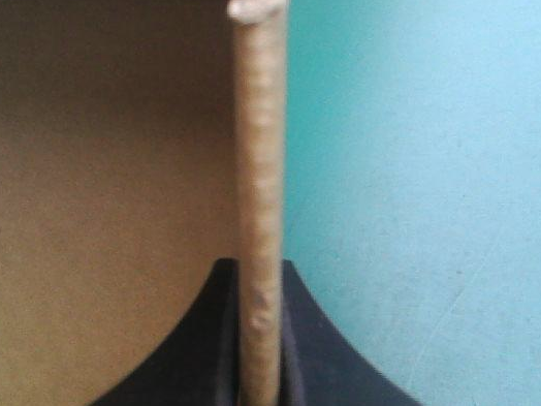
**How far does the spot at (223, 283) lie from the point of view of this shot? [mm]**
approximately 105 mm

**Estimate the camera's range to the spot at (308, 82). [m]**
approximately 0.283 m

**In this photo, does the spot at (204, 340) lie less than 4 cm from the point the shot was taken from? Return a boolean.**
false

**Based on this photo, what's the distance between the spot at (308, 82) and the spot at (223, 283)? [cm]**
approximately 19.9 cm

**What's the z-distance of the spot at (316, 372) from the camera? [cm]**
approximately 7.7 cm

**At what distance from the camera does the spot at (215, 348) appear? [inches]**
approximately 3.2 in

